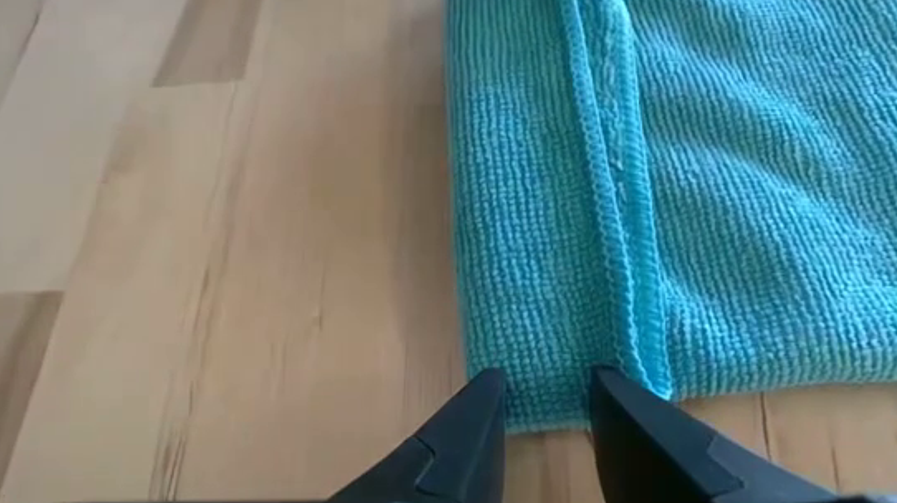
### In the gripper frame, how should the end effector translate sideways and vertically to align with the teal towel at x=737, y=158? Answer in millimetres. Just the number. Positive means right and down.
[47, -42]

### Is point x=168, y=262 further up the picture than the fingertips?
yes

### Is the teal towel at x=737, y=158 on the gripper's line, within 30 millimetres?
no

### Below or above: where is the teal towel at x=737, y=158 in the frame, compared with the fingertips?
above

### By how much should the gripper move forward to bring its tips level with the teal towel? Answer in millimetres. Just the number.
36

